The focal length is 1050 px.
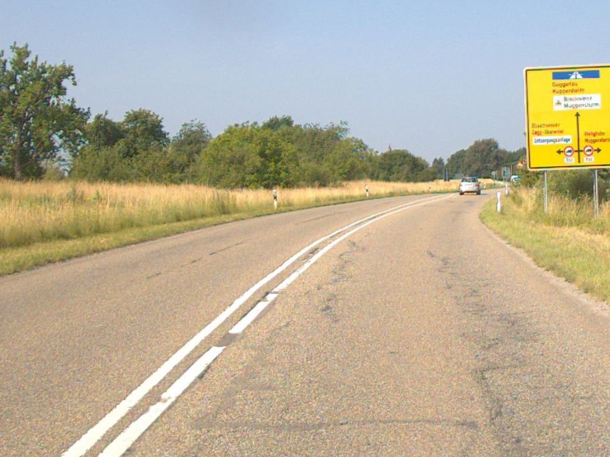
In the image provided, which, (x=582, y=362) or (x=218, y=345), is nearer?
(x=582, y=362)

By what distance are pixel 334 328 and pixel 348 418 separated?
390 centimetres

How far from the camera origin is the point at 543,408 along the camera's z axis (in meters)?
6.91

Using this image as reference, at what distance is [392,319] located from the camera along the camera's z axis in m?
11.1

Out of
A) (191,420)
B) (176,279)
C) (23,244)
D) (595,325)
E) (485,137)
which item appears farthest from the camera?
(485,137)

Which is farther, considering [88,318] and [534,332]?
[88,318]

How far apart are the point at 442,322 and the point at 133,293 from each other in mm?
4752

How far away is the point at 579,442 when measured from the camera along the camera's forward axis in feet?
20.0

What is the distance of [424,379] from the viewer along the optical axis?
311 inches

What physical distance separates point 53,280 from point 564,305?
25.4 feet

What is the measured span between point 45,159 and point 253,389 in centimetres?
6502

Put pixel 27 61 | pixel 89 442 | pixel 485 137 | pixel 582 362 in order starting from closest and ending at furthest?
pixel 89 442 < pixel 582 362 < pixel 485 137 < pixel 27 61

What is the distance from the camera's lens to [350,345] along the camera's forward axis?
9649mm

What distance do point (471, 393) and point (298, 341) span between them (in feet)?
8.92

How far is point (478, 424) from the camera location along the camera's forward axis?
21.3 ft

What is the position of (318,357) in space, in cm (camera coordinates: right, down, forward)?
(12, 104, 901)

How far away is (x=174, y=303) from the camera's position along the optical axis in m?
12.8

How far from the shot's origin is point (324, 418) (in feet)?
22.0

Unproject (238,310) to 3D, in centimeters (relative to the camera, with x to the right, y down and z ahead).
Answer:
(-75, 88, 1207)

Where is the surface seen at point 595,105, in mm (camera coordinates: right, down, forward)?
(10038, -4062, 35575)

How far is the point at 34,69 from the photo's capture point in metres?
69.3

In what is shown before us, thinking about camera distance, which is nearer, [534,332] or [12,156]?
[534,332]

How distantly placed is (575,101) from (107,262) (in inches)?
835
